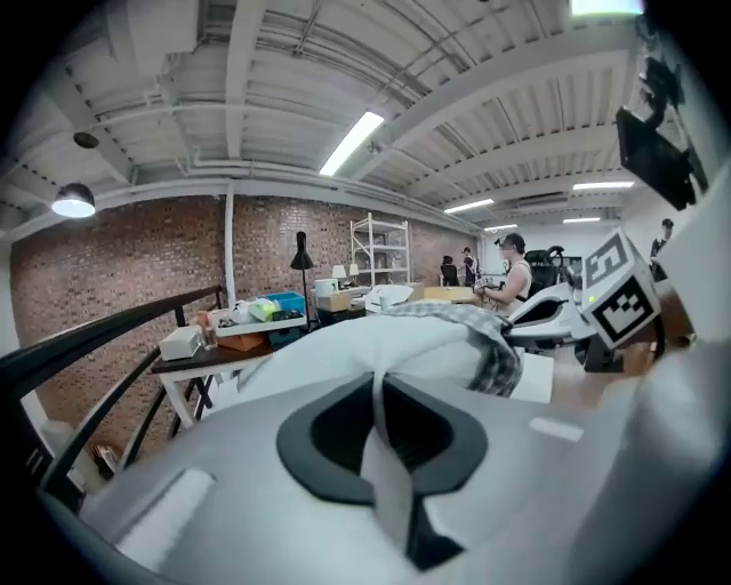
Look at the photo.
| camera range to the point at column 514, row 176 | 275 cm. |
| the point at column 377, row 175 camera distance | 314 cm. |
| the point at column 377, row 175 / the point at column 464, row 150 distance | 170 cm. |
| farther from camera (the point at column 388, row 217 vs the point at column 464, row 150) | The point at column 388, row 217. |
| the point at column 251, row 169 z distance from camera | 184 cm. |
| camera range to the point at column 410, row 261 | 439 cm. |
